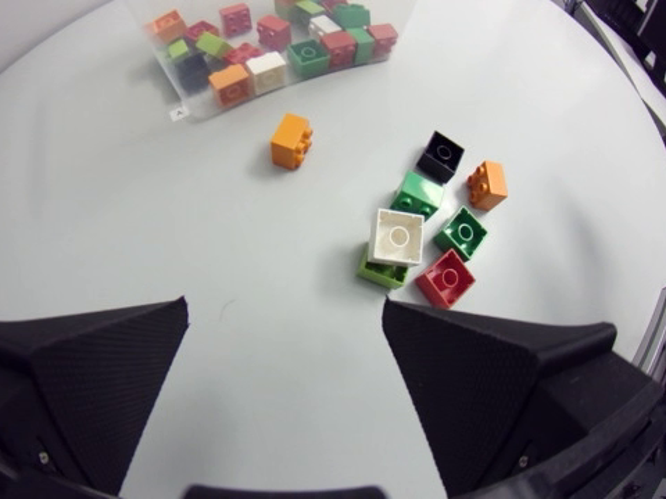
deeper of point x=54, y=370 and point x=65, y=273:
Point x=65, y=273
deeper of point x=412, y=129 and point x=357, y=266:
Point x=412, y=129
deeper of point x=168, y=139 and the white brick @ x=398, y=237:
Point x=168, y=139
point x=447, y=233 observed depth:
22.3 centimetres
point x=207, y=434 camera distance:
18.5 centimetres
Distance (point x=357, y=266, the white brick @ x=398, y=237):
4.1 centimetres
